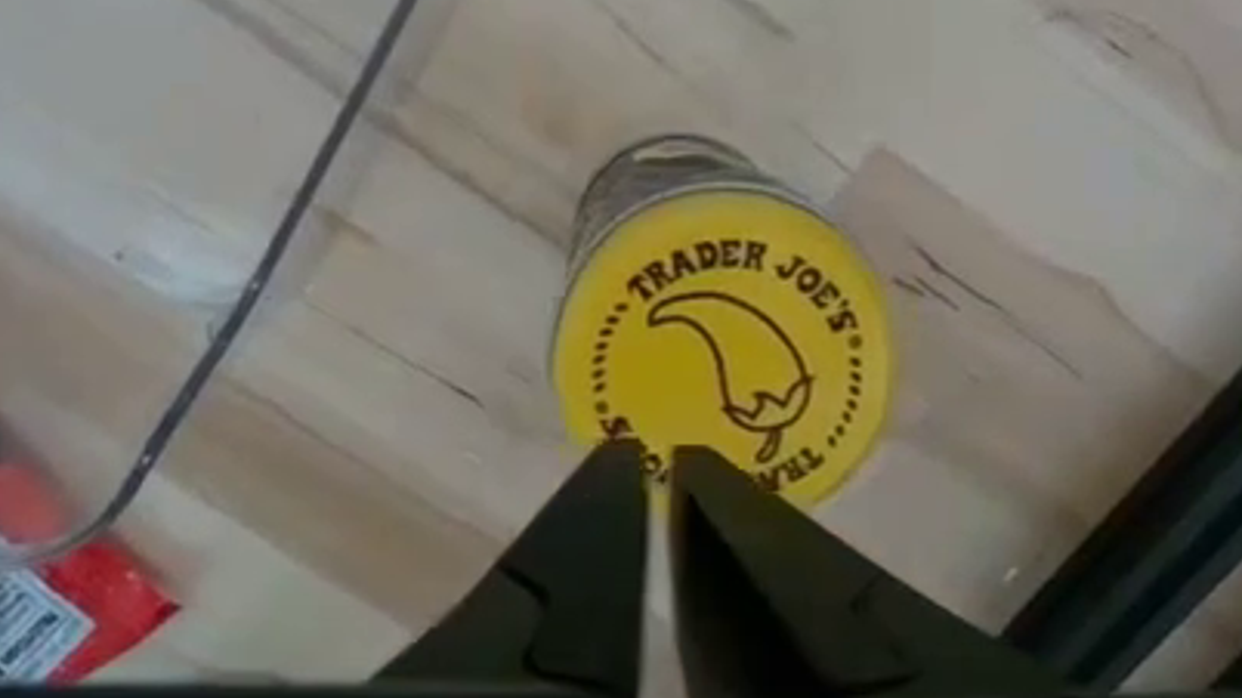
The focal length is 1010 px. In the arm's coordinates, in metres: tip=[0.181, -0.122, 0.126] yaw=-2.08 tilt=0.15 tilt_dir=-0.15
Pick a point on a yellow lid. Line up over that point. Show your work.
Yellow lid: at (721, 344)
Spot straight below the gripper: (653, 388)
Offset right in the picture ≈ 0.009 m
Offset up in the picture ≈ 0.006 m
Picture right, in the arm's axes = (cos(yaw), sin(yaw)) = (cos(-2.08), sin(-2.08)) = (-0.487, -0.873)
Picture up, in the arm's axes = (-sin(yaw), cos(yaw)) = (0.873, -0.487)
Move = offset right × picture right + offset up × picture up = 0.009 × (-0.487, -0.873) + 0.006 × (0.873, -0.487) = (0.001, -0.011) m
Goal = tip + move = (0.181, -0.122) + (0.001, -0.011) = (0.182, -0.133) m
Length of the move = √(0.001² + (-0.011)²) = 0.011 m
Lined up already (within 0.02 m)? 0.011 < 0.02, so yes
